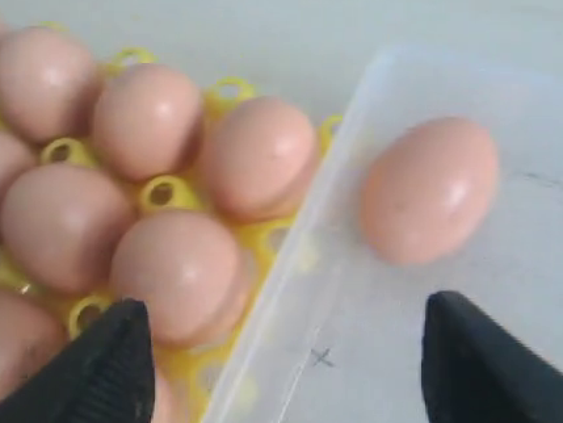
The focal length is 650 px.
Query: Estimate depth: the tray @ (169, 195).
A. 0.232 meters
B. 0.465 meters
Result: A. 0.232 meters
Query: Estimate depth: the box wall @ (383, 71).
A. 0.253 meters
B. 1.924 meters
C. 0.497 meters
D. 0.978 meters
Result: A. 0.253 meters
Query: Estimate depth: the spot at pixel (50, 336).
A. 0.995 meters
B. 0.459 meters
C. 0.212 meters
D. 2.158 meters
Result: C. 0.212 meters
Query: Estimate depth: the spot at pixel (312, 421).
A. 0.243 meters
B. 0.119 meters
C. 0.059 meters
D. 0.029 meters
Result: A. 0.243 meters
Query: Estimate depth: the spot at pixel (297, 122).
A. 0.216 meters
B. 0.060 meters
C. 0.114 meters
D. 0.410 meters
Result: A. 0.216 meters
